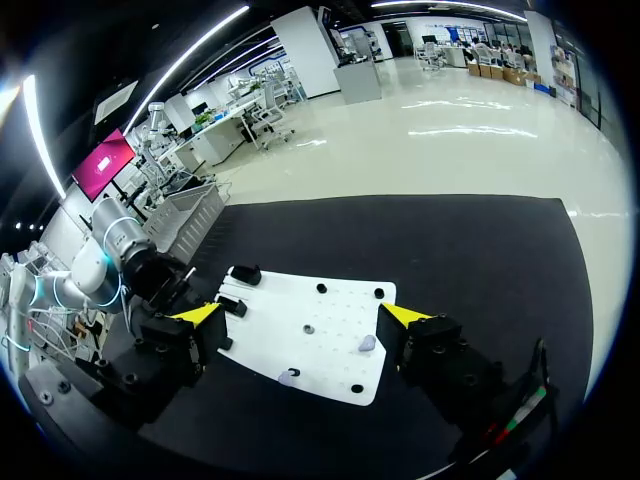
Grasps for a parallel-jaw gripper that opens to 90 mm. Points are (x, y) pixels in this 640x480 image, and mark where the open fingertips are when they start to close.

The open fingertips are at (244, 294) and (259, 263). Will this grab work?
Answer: Yes

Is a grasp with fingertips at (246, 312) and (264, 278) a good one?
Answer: No

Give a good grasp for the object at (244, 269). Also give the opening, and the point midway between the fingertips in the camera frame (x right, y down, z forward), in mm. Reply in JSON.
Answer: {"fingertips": [[249, 294], [253, 263]], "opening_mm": 63, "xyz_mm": [-95, 75, 343]}

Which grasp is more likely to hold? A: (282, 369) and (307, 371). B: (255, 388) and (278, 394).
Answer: A

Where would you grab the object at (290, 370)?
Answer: [[281, 370], [307, 373]]

